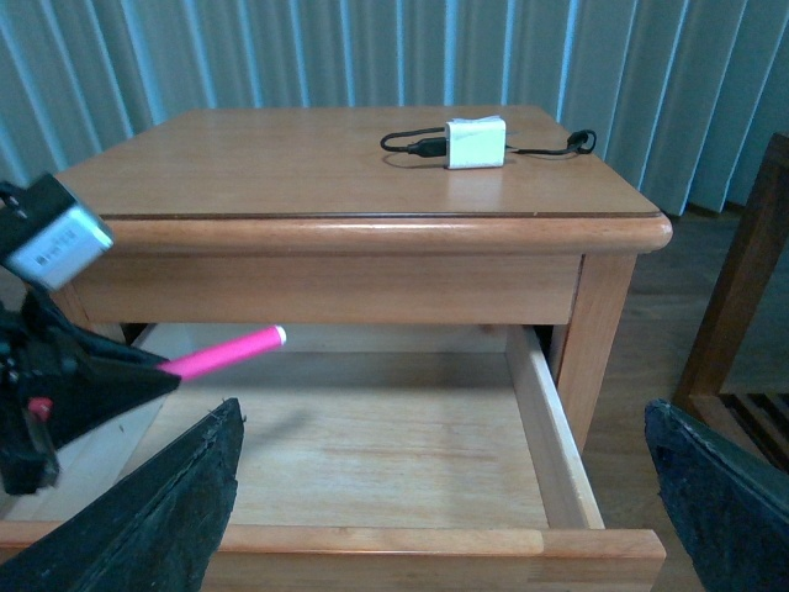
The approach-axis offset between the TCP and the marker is 18.3 cm.
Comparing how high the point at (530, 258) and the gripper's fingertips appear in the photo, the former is higher.
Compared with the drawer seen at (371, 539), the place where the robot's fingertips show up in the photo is higher.
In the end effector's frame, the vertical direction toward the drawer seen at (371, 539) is down.
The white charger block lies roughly 33.6 cm from the fingertips.
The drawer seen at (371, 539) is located 16.0 cm from the end effector's fingertips.
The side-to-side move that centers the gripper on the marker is 12.0 cm left.
